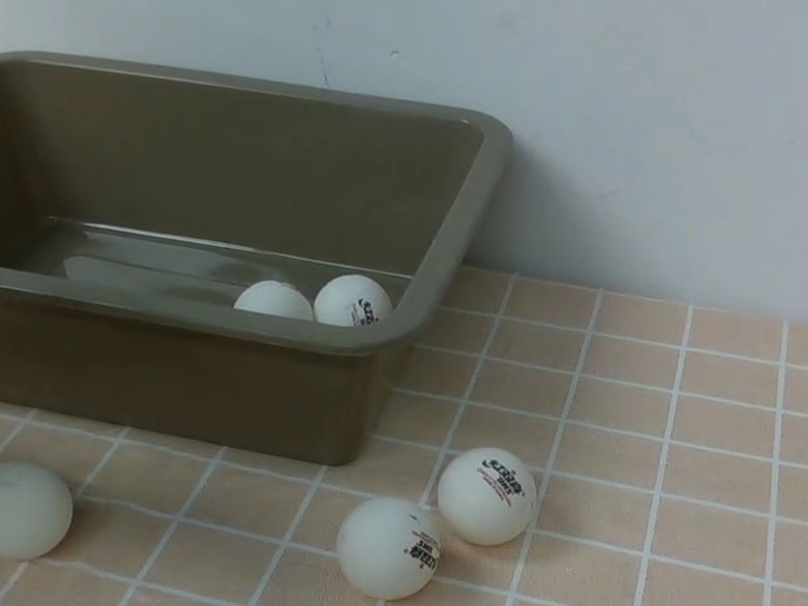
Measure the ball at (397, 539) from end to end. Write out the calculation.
Physical size ≈ 4.0 cm
Edges: (352, 585), (426, 511)
Size in the image = sqrt((426 - 352)^2 + (585 - 511)^2) = 105 px
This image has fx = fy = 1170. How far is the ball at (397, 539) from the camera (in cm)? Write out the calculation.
Depth = focal length * physical size / size in the image = 1170 * 4.0 / 105 = 44.6 cm
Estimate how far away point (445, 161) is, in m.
0.616
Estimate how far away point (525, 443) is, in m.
0.544
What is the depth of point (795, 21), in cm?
54.0
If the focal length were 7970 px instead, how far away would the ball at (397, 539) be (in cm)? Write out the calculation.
Depth = focal length * physical size / size in the image = 7970 * 4.0 / 105 = 303.6 cm
